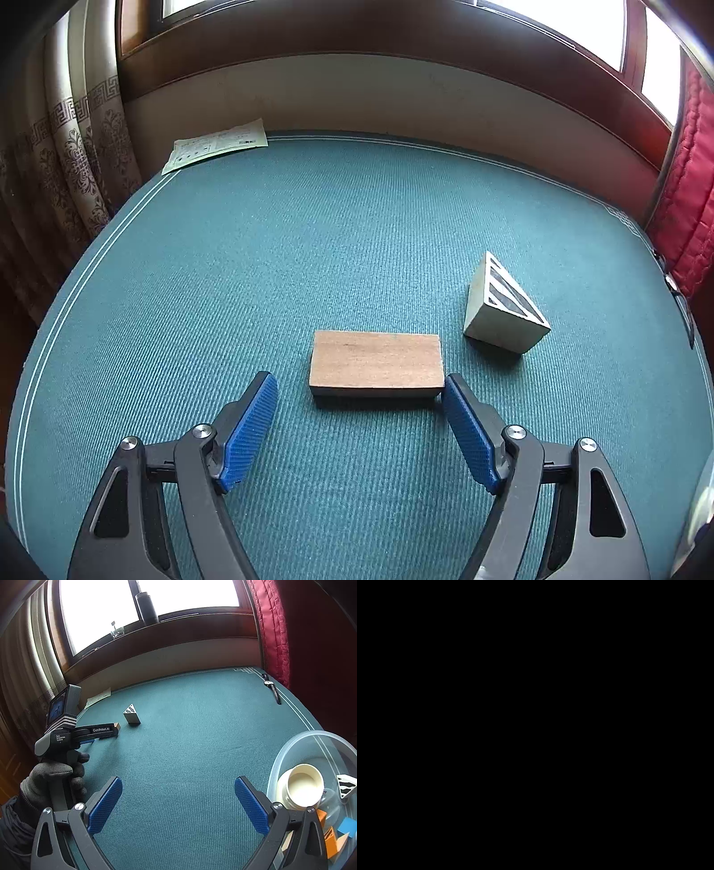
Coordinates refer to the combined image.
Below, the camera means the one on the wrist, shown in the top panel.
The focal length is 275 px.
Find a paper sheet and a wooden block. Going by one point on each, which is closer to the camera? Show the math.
Paper sheet: at (216, 145), depth ≈ 28.6 cm
Wooden block: at (376, 364), depth ≈ 11.7 cm
Comparison: 11.7 < 28.6
Answer: wooden block
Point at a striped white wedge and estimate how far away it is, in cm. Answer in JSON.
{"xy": [504, 310], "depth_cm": 11.8}
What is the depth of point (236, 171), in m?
0.250
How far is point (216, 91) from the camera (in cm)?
29.9
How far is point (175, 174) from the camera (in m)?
0.255
